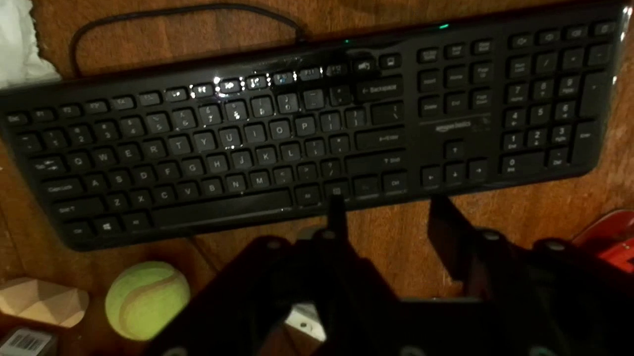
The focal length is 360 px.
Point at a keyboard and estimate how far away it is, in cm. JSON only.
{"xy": [452, 108], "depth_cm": 26.7}
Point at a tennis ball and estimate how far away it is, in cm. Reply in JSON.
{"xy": [148, 293], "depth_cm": 28.3}
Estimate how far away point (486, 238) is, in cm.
12.4
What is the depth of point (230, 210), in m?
0.294
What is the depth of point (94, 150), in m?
0.267
